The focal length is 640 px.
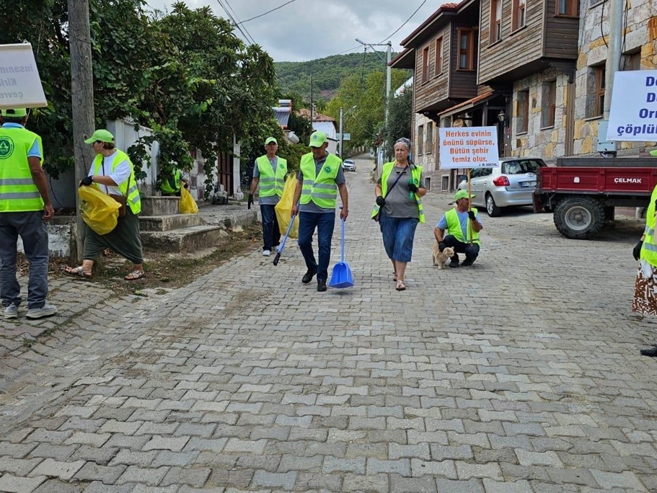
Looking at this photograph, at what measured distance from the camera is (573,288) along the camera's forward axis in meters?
7.84

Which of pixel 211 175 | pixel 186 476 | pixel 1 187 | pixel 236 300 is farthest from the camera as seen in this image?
pixel 211 175

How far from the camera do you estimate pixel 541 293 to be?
24.5 feet

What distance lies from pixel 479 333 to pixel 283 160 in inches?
224

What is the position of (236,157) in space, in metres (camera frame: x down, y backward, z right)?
(-2.79, -19.98, -2.88)

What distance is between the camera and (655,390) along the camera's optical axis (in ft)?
14.2

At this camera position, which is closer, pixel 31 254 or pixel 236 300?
pixel 31 254

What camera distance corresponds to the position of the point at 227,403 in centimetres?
405

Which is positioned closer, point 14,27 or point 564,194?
point 14,27

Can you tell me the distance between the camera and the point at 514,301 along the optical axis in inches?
277

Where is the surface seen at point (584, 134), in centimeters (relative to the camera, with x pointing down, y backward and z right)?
(-323, -1801, 738)

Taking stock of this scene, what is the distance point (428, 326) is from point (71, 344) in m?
3.13

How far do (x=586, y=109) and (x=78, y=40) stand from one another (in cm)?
1488

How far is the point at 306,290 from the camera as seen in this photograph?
7651 mm

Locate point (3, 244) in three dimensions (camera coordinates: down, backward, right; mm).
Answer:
(-17, -5552, -2779)

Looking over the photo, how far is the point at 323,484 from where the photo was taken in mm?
3029

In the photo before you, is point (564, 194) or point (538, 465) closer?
point (538, 465)

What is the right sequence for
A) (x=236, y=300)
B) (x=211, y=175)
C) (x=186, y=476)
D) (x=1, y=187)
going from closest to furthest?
(x=186, y=476)
(x=1, y=187)
(x=236, y=300)
(x=211, y=175)

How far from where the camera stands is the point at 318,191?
742 cm

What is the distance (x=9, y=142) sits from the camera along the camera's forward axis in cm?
554

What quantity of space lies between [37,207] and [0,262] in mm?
560

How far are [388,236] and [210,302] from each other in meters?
2.30

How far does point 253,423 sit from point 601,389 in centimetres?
239
